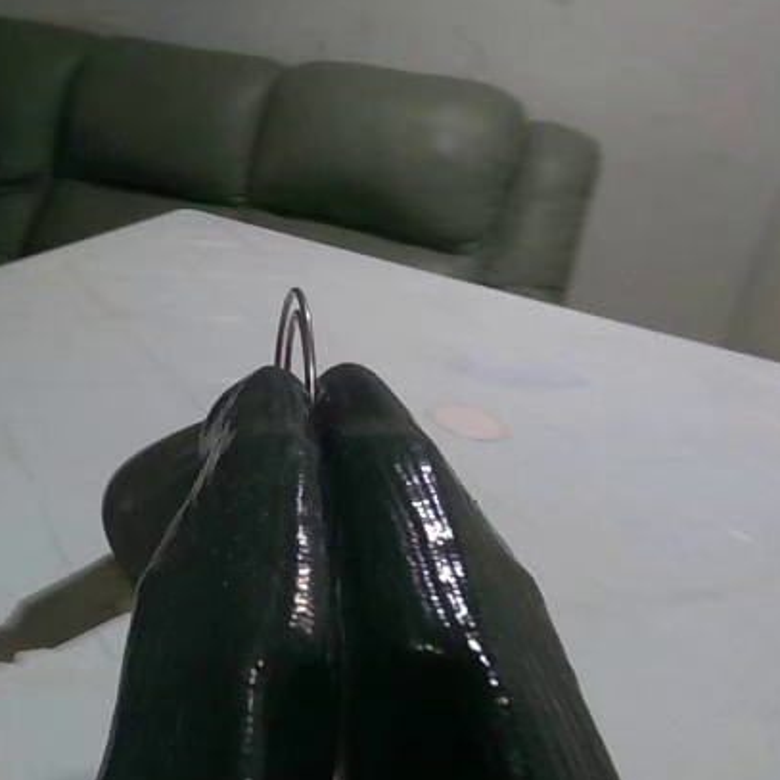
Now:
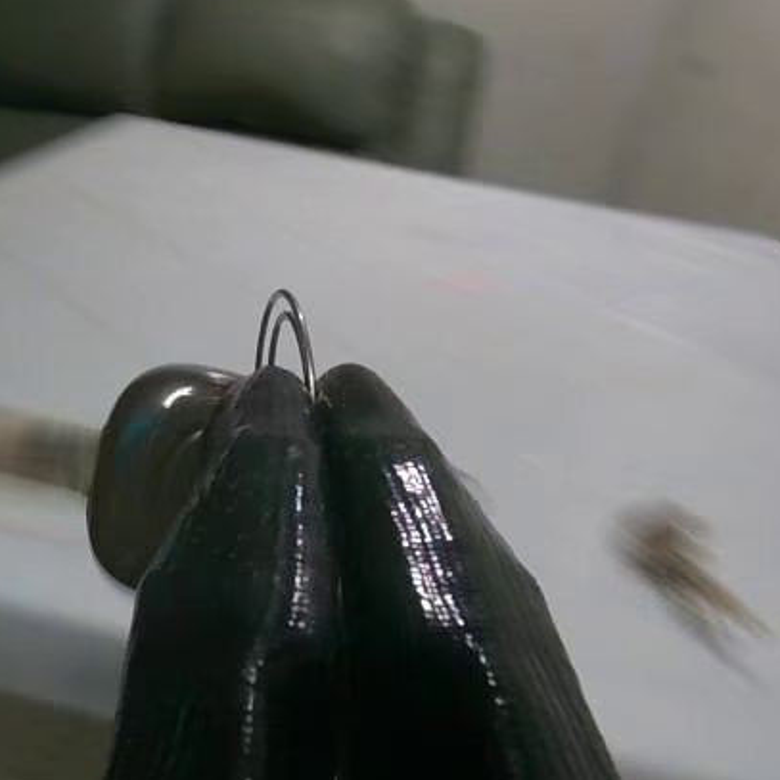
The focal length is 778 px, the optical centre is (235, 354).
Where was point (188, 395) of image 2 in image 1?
moved
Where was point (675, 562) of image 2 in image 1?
out of view
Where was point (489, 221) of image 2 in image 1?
[560, 346]
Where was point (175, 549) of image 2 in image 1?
on the gripper
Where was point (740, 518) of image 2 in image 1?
out of view
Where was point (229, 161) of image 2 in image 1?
[276, 259]
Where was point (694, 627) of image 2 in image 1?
out of view
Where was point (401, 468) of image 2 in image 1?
on the gripper
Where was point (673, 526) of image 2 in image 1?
out of view
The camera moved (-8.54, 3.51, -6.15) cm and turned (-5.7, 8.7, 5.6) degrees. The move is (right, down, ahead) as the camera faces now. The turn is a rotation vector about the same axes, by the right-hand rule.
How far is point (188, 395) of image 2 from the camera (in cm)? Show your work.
Match in image 1: it moved, so can't triangulate
Depth: about 11.3 cm
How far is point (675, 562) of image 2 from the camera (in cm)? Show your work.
Match in image 1: out of view, so can't triangulate
Depth: about 28.8 cm
